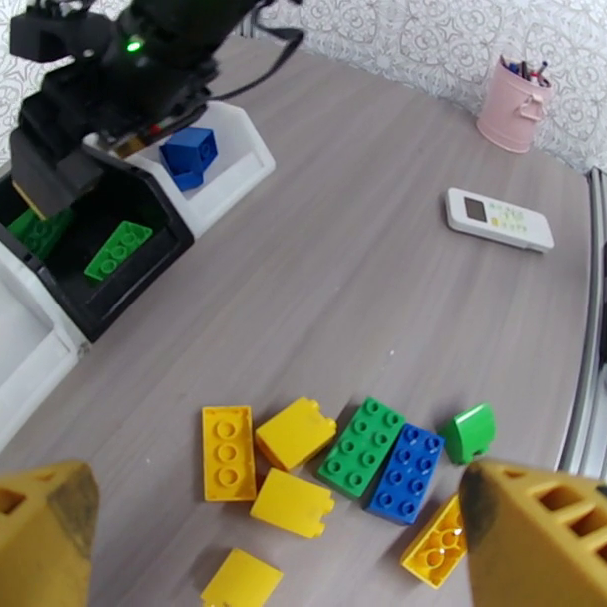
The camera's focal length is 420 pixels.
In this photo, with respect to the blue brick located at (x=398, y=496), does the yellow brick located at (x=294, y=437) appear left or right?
left
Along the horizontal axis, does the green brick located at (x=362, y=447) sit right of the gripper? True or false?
true
